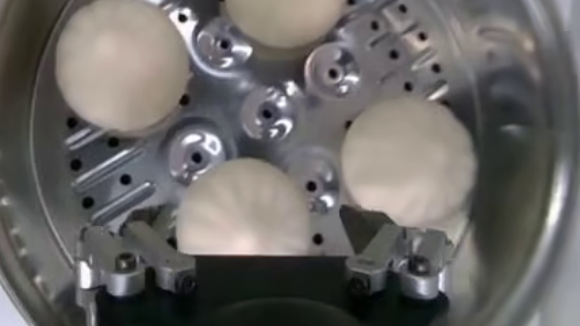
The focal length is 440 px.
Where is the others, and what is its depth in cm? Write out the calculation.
Location: (121, 61)
Edge pixels: (82, 7), (158, 120)
Size in the image = √((158 − 82)² + (120 − 7)²) = 136 px
Real size ≈ 7.3 cm
Depth = focal length × real size ÷ size in the image = 440 × 7.3 ÷ 136 = 23.6 cm
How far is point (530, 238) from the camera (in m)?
0.206
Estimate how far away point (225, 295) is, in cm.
14.5
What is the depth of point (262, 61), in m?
0.280
